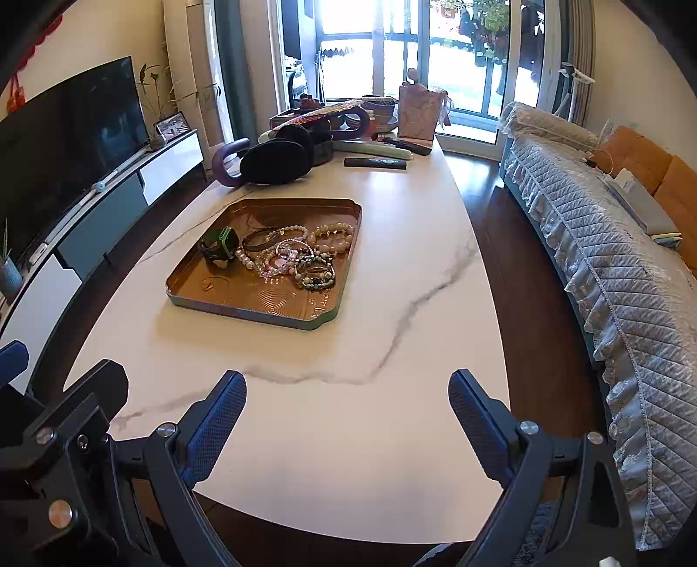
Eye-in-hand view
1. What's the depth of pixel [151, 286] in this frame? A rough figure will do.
About 35 cm
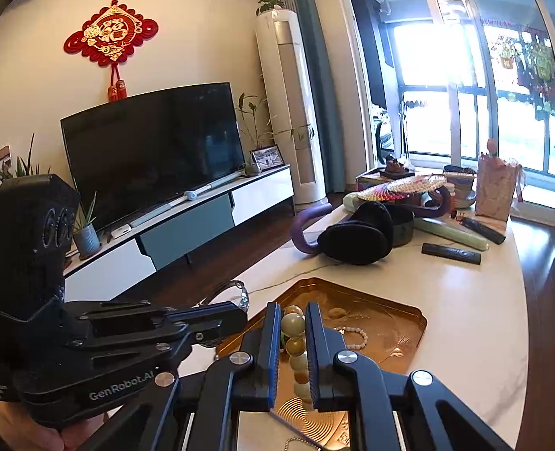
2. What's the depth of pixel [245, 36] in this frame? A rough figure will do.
About 162 cm
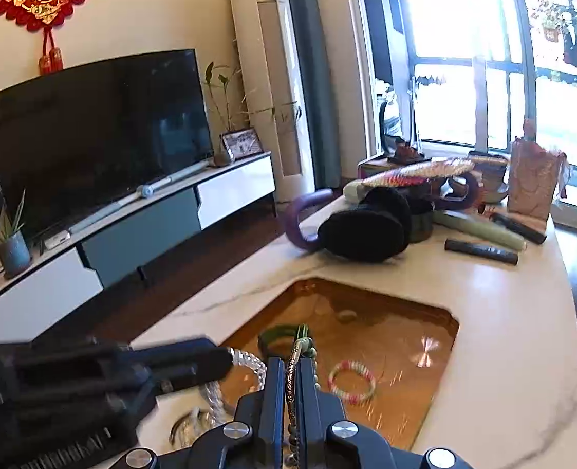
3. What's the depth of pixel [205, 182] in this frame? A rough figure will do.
About 147 cm
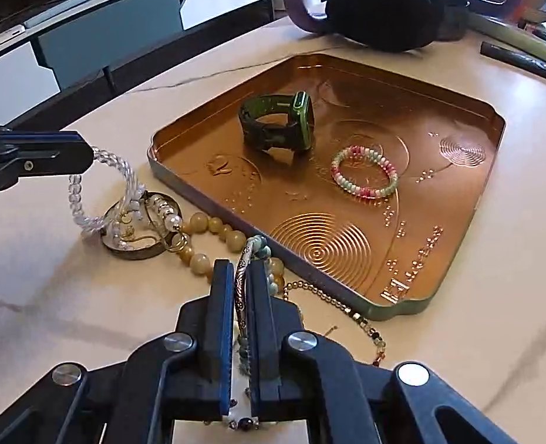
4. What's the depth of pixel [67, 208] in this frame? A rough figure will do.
About 27 cm
